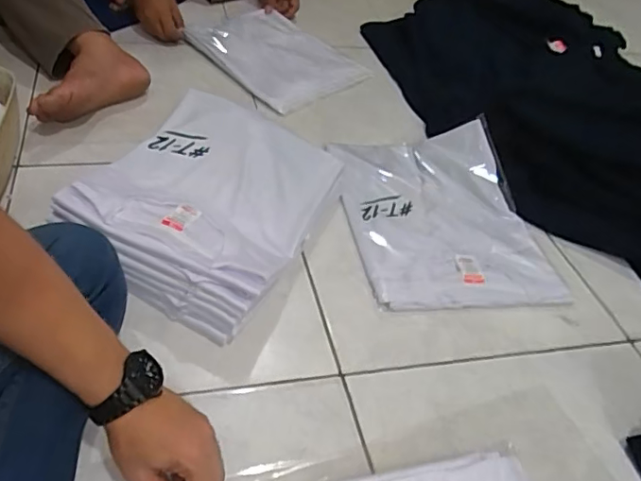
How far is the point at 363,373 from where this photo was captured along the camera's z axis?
25.10 inches

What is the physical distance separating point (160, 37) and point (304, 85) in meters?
0.32

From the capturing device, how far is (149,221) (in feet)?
2.03

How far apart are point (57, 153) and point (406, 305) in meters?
0.56

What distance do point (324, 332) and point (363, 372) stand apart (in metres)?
0.07

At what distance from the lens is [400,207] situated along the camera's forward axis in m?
0.83

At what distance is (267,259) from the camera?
62.9 cm

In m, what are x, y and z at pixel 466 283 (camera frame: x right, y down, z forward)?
(0.191, 0.056, 0.738)

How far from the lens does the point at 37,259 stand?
38.6cm

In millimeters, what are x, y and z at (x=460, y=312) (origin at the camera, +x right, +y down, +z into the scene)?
(178, 91, 717)

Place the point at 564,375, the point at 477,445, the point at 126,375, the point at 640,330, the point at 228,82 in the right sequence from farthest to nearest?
the point at 228,82, the point at 640,330, the point at 564,375, the point at 477,445, the point at 126,375

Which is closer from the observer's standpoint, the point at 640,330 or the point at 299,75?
the point at 640,330

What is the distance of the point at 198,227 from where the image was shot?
632mm

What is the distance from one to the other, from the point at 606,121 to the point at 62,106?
837 mm

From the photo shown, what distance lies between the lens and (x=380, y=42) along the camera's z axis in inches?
47.01

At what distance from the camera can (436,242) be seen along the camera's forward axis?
78.4cm

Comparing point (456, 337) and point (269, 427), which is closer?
point (269, 427)

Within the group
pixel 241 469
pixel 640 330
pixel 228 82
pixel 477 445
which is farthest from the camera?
pixel 228 82

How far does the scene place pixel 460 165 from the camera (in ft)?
2.89

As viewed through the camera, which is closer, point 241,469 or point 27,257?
point 27,257

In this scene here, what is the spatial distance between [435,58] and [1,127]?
2.905 ft

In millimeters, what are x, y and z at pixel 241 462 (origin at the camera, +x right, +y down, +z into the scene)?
(-80, 222, 541)

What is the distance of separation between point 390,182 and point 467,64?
1.564 feet
